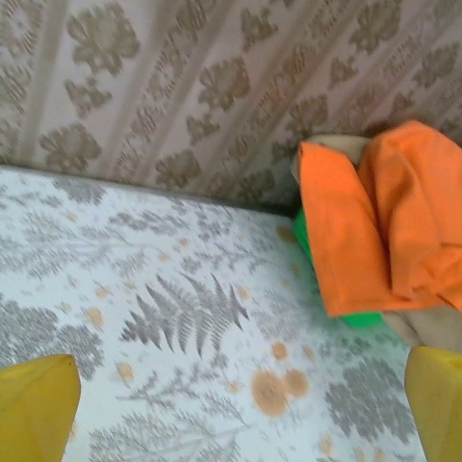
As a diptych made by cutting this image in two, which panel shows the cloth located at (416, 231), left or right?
right

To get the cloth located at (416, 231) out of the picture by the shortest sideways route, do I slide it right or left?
right

